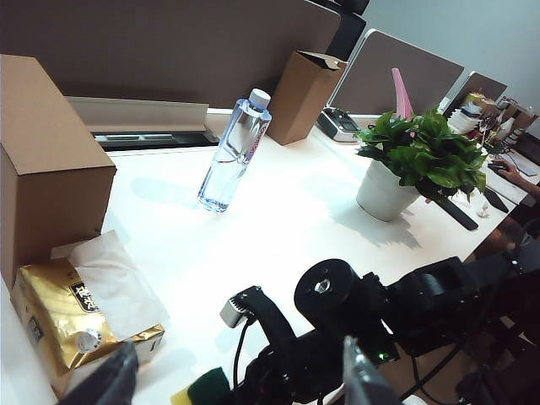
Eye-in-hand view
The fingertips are 13.4 in off the tabletop.
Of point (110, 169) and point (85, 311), point (85, 311) is lower.
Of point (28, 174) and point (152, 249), point (152, 249) is lower.
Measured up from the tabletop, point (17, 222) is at 4.5 in.
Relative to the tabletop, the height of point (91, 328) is 2.5 in.
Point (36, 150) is 6.9 in above the tabletop.
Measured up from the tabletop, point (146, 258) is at 0.0 in.
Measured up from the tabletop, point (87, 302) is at 2.6 in.
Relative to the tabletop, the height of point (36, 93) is 6.9 in.
